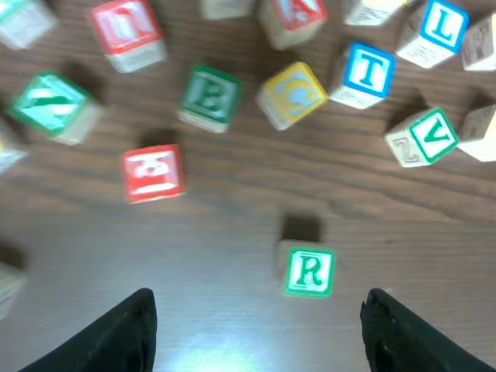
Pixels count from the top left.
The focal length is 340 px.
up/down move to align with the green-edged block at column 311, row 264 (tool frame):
Down by 6.4 cm.
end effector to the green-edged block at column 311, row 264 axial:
9.9 cm.
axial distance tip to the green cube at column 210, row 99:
13.5 cm.
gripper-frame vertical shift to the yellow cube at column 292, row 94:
Up by 3.2 cm.
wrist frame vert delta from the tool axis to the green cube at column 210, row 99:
Up by 3.0 cm.
